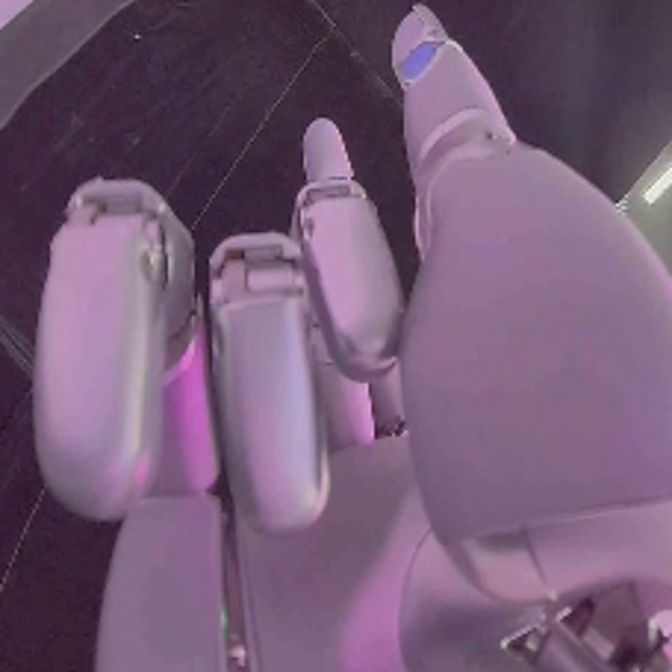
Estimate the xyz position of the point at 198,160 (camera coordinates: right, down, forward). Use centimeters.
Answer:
(-29.0, -26.7, 76.9)

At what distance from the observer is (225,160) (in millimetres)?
788

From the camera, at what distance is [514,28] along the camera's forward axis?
791 mm

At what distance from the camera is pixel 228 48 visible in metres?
0.695

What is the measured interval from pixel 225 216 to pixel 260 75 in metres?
0.246

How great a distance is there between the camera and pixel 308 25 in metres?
0.731

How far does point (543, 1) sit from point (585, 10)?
13.0 cm

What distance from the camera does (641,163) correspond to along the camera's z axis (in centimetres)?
103.7

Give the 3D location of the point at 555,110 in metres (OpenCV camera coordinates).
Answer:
(0.632, -0.511, 0.944)

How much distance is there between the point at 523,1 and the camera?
0.738m

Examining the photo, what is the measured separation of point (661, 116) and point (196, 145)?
138.3 cm

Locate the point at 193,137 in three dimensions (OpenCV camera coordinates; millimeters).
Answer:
(-300, -298, 745)

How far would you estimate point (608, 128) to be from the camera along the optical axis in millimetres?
965

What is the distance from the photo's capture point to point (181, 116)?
0.719 metres

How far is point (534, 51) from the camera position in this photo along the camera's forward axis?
0.829m
